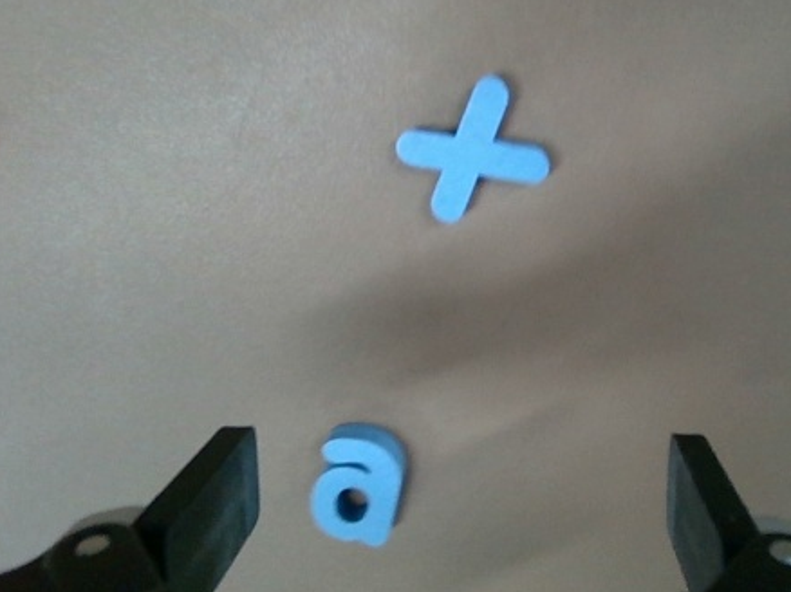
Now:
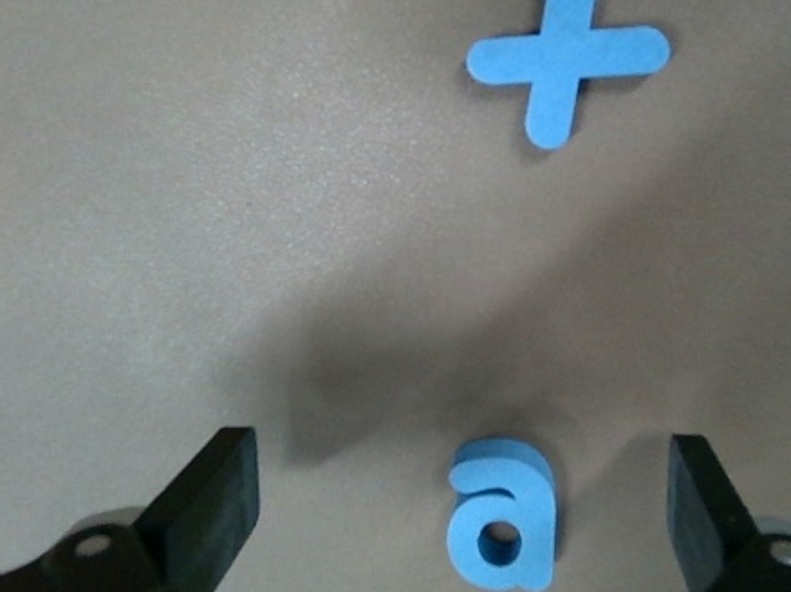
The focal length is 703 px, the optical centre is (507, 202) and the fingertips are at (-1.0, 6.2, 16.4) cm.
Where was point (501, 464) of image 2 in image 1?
[364, 446]
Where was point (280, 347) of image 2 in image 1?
[210, 324]
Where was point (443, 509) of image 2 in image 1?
[313, 471]
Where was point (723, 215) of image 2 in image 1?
[570, 296]
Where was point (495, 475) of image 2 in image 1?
[358, 453]
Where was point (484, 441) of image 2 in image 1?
[355, 426]
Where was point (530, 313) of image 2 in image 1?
[410, 337]
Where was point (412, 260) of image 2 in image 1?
[327, 279]
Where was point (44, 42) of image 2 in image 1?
[64, 46]
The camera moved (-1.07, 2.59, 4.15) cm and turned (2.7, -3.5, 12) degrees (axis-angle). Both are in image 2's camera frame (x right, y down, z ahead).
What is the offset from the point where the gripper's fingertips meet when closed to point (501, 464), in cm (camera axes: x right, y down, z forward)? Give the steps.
Same point in image 1: (364, 446)
Lens distortion: small
With the camera's turn undone = (364, 446) rotated by (-2.7, 3.5, -12) degrees = (463, 502)
Shift in x = 463 - 501 = -38 px
Pixels from centre = 463 - 507 = -44 px
Depth = (focal length * move right - pixels from centre * move ahead) / shift = (703 * (-1.07) - (-44) * 4.15) / (-38) = (-752.21 - (-182.6)) / (-38) = -569.61 / (-38) = 15.0 cm
Right of the camera = (x - centre x) * depth / focal length = (501 - 507) * 15.0 / 703 = -0.1 cm
Down from the camera = (y - centre y) * depth / focal length = (464 - 202) * 15.0 / 703 = 5.6 cm
Offset = (right, down, depth) - fingertips = (-0.1, 5.6, 15.0) - (-1.0, 6.2, 16.4) = (0.9, -0.6, -1.4) cm
Would closing now pinch that exact spot? yes
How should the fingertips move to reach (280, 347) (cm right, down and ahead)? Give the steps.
Same point in image 1: (210, 324)
Lens distortion: small
With the camera's turn undone = (210, 324) rotated by (-2.7, 3.5, -12) degrees = (291, 409)
Shift in y = 409 - 347 = 62 px
Pixels from centre = 409 - 202 = 207 px
Depth = (focal length * move down - pixels from centre * move ahead) / shift = (703 * 2.59 - 207 * 4.15) / 62 = (1820.77 - 859.05) / 62 = 961.72 / 62 = 15.5 cm
Right of the camera = (x - centre x) * depth / focal length = (280 - 507) * 15.5 / 703 = -5.0 cm
Down from the camera = (y - centre y) * depth / focal length = (347 - 202) * 15.5 / 703 = 3.2 cm
Offset = (right, down, depth) - fingertips = (-5.0, 3.2, 15.5) - (-1.0, 6.2, 16.4) = (-4.0, -3.0, -0.9) cm
Would closing now pinch that exact spot? no
